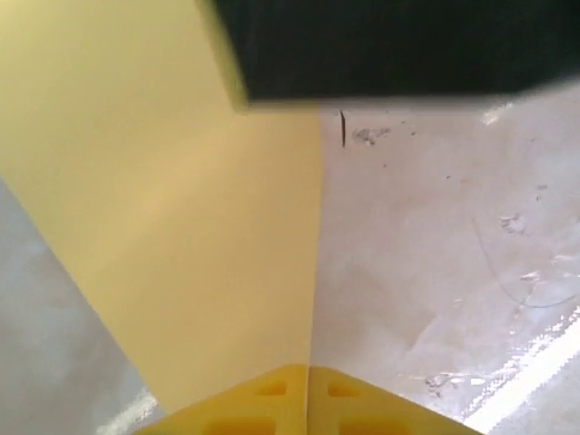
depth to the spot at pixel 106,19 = 0.160 m.
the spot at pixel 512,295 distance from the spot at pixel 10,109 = 0.175 m.
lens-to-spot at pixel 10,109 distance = 0.159 m.
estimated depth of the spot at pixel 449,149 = 0.152 m.
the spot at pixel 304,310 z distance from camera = 0.150 m.
